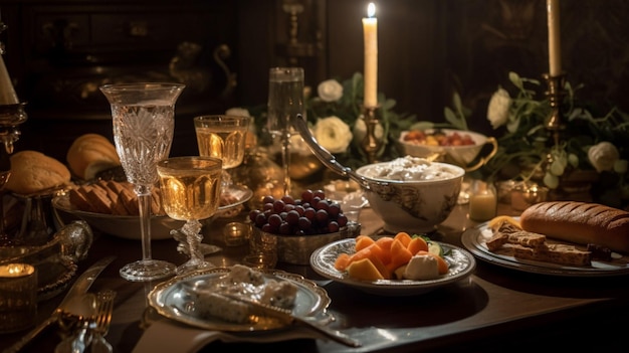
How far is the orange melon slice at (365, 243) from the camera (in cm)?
145.7
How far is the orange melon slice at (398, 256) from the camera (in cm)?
138.5
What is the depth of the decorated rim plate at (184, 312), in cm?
127.7
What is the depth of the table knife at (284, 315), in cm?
118.6
